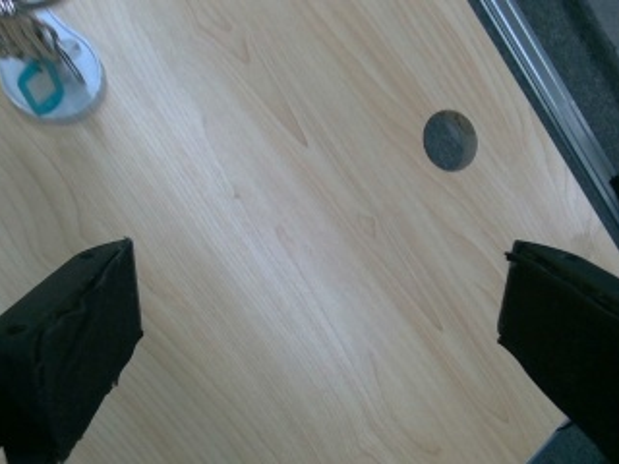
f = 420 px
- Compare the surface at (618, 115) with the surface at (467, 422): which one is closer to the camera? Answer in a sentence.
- Of the surface at (618, 115) and the surface at (467, 422), the shallower in depth is the surface at (467, 422).
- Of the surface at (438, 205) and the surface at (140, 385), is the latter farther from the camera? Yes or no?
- no
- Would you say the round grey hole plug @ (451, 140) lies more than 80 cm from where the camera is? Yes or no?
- no
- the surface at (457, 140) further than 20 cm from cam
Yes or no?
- yes
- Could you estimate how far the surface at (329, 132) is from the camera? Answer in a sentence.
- Seen from the camera, the surface at (329, 132) lies at a depth of 31.2 cm.
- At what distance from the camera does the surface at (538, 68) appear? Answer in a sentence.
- The surface at (538, 68) has a depth from the camera of 111.7 cm.
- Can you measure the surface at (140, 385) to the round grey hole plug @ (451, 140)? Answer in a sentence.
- The surface at (140, 385) and the round grey hole plug @ (451, 140) are 29.5 cm apart.
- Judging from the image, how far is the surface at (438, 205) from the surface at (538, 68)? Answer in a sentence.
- The direct distance between the surface at (438, 205) and the surface at (538, 68) works out to 100.3 cm.
